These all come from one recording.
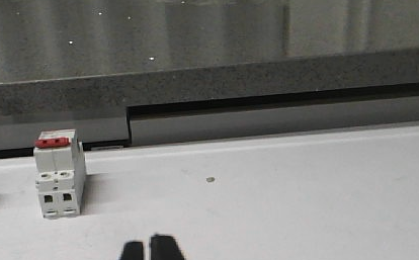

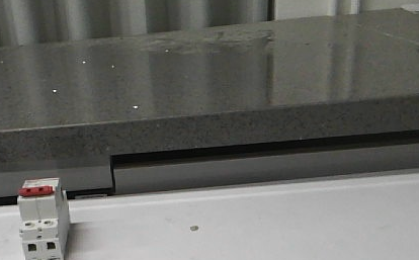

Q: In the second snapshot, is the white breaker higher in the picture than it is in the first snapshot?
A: No
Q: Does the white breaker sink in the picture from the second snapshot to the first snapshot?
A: No
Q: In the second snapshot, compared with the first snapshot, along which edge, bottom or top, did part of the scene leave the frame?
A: Bottom
